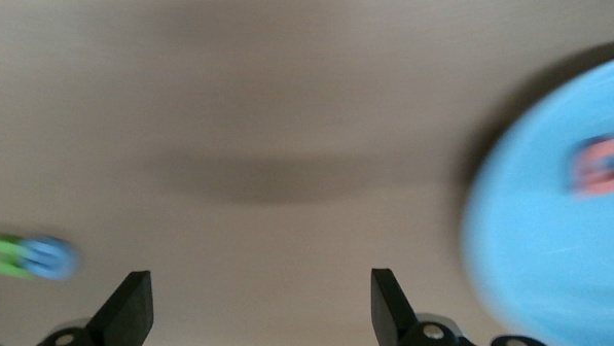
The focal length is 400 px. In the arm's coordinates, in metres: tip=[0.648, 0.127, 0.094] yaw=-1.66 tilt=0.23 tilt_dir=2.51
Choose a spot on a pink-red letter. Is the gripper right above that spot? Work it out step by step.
Pink-red letter: at (596, 166)
Spot straight below the gripper: (287, 178)
Gap right in the picture ~ 0.178 m
Gap up in the picture ~ 0.018 m
Picture right, in the arm's axes = (cos(yaw), sin(yaw)) = (cos(-1.66), sin(-1.66)) = (-0.089, -0.996)
Picture up, in the arm's axes = (-sin(yaw), cos(yaw)) = (0.996, -0.089)
Move = gap right * picture right + gap up * picture up = 0.178 * (-0.089, -0.996) + 0.018 * (0.996, -0.089) = (0.002, -0.179) m
Target = tip + move = (0.648, 0.127) + (0.002, -0.179) = (0.650, -0.052) m
Length of the move = sqrt(0.002**2 + (-0.179)**2) = 0.179 m
Lined up (within 0.02 m)? 0.179 >= 0.02, so no
